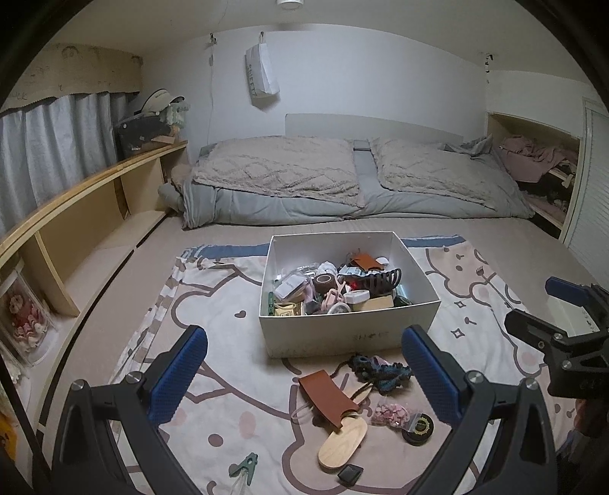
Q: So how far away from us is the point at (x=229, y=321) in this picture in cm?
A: 47.4 centimeters.
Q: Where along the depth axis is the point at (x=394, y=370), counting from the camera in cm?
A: 32.7 centimeters.
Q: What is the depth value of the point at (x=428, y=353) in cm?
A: 8.2 centimeters.
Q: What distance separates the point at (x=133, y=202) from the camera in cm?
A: 91.3 centimeters.
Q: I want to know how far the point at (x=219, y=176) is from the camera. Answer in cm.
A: 83.2 centimeters.
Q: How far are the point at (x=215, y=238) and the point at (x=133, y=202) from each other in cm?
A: 58.4 centimeters.
